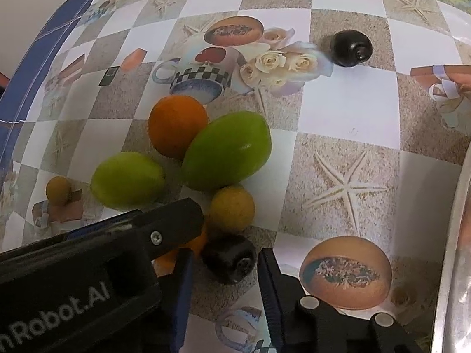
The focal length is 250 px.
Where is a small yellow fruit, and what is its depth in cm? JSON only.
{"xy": [232, 204], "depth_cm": 12.9}
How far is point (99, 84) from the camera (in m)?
0.228
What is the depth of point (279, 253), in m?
0.134
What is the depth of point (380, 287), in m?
0.110
